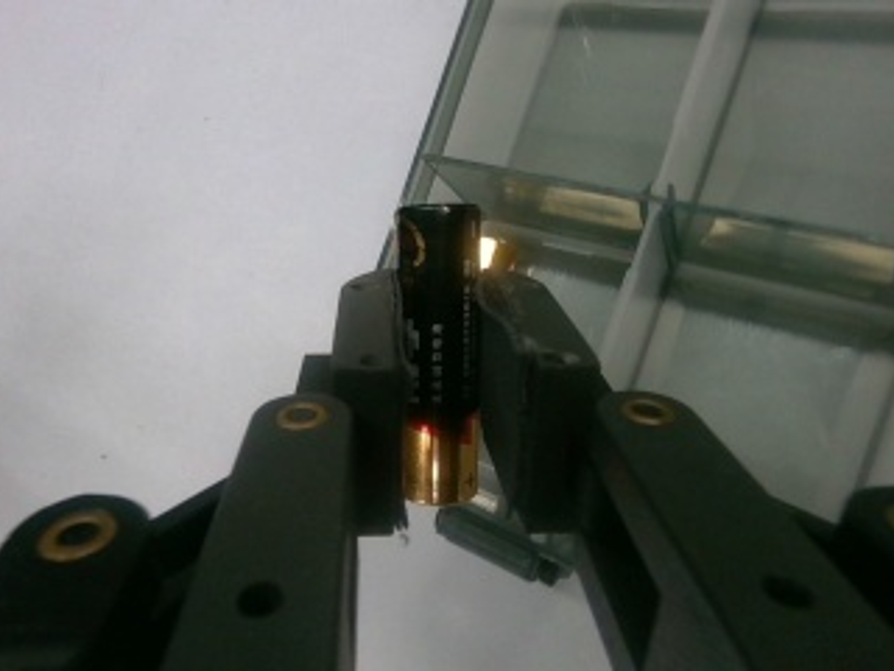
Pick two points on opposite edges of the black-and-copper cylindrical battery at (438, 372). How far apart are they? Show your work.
Real span ≈ 4.7 cm
Edge pixels: (438, 205), (438, 504)
Apparent span = 504 − 205 = 299 px
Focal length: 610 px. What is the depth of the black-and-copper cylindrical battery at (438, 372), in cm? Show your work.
Depth = focal length × real span ÷ apparent span = 610 × 4.7 ÷ 299 = 9.6 cm
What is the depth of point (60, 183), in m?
0.255
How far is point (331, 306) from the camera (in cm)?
18.2
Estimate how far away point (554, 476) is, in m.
0.078
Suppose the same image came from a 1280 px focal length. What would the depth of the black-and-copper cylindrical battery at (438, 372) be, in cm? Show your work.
Depth = focal length × real span ÷ apparent span = 1280 × 4.7 ÷ 299 = 20.1 cm
